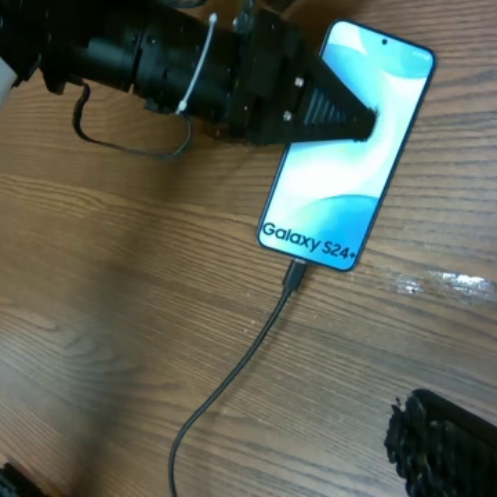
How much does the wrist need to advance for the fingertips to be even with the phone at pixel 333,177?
24.6 centimeters in the pointing direction.

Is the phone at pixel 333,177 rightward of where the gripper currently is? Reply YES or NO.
YES

